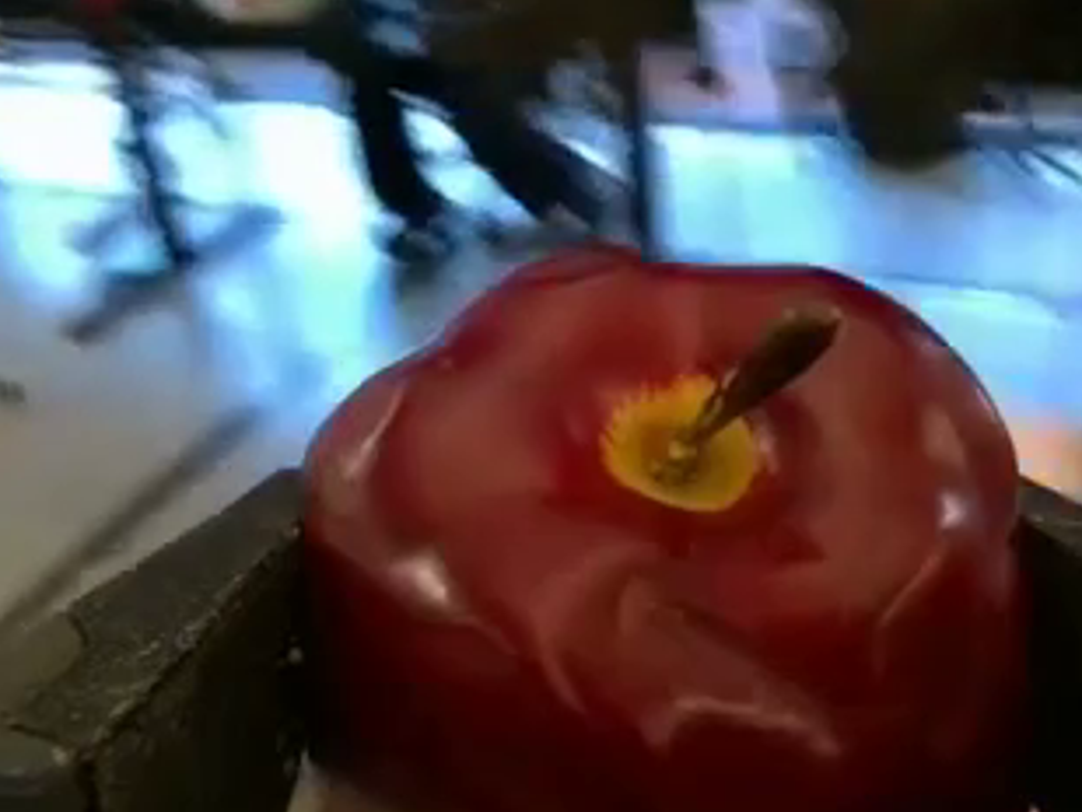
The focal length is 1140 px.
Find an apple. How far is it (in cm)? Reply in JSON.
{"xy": [670, 589], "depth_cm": 8.2}
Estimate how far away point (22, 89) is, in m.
4.235
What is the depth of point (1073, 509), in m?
0.096
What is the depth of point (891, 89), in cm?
15.3
